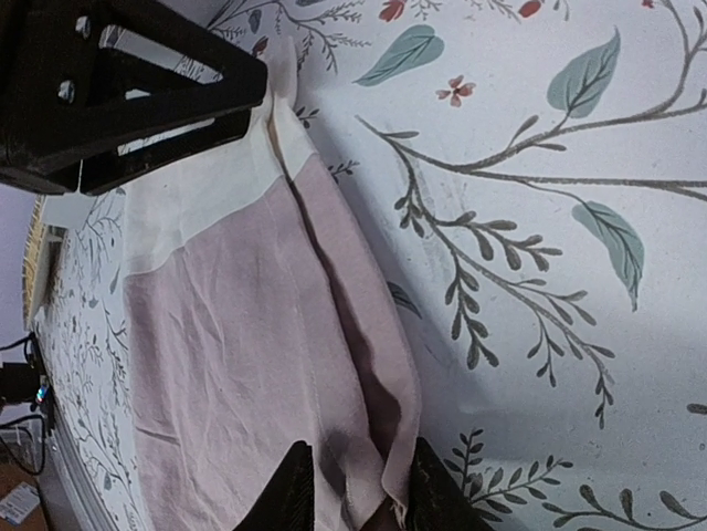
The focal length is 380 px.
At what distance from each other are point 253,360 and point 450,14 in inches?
5.46

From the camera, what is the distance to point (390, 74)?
0.378ft

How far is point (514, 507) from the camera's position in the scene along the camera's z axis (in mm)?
77

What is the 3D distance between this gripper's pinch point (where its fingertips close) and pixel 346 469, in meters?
0.010

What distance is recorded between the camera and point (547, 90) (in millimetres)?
85

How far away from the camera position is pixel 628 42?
0.234 feet

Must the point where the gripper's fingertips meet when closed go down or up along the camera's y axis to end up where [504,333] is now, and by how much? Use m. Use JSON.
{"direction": "up", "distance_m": 0.035}

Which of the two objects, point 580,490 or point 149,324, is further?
point 149,324

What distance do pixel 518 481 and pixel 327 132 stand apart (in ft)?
0.406

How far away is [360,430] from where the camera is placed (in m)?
0.098

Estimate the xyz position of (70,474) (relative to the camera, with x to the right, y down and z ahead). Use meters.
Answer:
(-0.352, 0.260, 0.322)

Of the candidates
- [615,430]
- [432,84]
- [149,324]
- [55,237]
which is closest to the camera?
[615,430]

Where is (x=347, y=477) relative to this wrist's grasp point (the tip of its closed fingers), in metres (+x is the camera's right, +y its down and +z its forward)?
(-0.004, 0.010, 0.005)

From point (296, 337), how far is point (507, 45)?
11.2cm

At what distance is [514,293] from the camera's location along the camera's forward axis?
0.086m

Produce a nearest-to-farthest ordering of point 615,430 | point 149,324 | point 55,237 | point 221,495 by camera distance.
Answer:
point 615,430
point 221,495
point 149,324
point 55,237

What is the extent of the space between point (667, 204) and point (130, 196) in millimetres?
256

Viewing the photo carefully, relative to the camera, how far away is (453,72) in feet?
0.334

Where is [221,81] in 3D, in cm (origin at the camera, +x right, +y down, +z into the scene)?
(-4.2, -5.7, 10.4)

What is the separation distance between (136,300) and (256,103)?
13.5cm

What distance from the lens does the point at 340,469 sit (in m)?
0.100

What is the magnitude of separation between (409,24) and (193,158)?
125 mm

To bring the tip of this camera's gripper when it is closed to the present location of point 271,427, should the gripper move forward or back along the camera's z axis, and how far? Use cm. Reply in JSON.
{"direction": "forward", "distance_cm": 2.9}

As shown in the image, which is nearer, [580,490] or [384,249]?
[580,490]

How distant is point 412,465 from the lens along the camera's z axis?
7.9cm

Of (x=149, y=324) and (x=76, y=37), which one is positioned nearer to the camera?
(x=76, y=37)

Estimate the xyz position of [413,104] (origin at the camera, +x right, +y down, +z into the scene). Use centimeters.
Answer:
(1.8, -4.9, 10.9)
